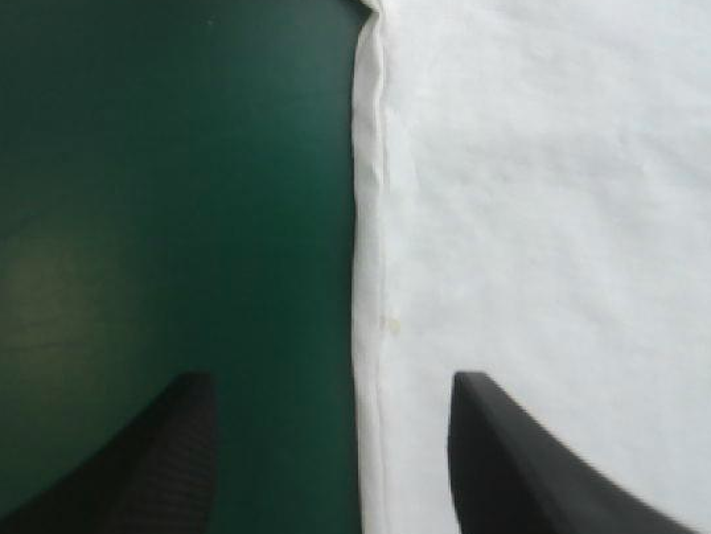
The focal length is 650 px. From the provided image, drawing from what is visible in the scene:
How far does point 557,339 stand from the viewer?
8.04 inches

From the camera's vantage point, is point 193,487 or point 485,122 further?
point 485,122

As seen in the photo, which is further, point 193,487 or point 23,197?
point 23,197

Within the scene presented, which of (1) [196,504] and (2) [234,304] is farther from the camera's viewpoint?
(2) [234,304]

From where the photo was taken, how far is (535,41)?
192 millimetres

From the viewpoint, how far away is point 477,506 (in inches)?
4.07

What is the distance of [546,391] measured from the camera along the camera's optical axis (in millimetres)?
206

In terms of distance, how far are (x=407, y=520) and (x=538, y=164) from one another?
0.118 meters

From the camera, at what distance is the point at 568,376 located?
0.676 feet

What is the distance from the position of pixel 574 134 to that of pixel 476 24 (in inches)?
1.71

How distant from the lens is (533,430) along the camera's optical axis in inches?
3.78

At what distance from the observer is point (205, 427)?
4.25 inches

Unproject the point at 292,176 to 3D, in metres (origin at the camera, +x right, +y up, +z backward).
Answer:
(-0.019, 0.027, -0.194)

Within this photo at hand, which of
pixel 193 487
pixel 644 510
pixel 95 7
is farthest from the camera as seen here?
pixel 95 7

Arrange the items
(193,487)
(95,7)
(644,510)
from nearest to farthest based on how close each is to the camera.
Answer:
(644,510)
(193,487)
(95,7)

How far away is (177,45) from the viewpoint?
18.7 cm

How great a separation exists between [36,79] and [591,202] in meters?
0.167

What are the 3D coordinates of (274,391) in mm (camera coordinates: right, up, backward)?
(-25, -39, -204)

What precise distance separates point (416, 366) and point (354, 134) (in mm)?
73

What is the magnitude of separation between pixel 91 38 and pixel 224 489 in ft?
0.467

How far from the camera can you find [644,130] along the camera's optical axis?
19.7cm

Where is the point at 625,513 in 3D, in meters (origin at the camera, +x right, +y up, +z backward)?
(0.030, -0.028, -0.076)

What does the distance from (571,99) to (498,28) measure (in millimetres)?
30
